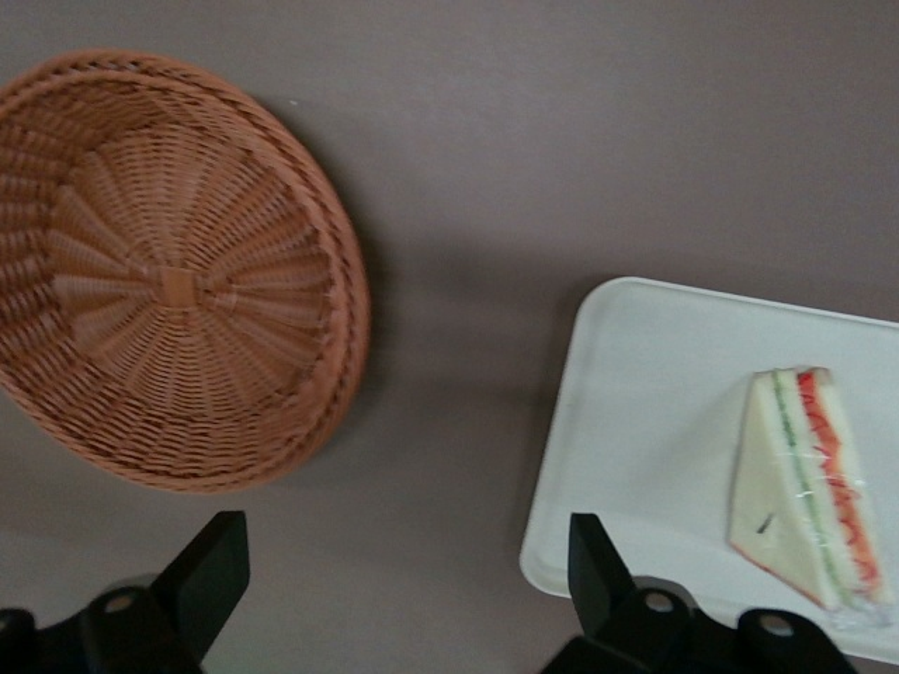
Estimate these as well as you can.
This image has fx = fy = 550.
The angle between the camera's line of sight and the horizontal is 71°.
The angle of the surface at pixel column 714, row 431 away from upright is 89°.
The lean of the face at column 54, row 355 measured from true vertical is 32°.
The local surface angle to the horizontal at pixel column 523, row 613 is 0°.
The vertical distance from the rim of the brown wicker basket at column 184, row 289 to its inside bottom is 5 cm.
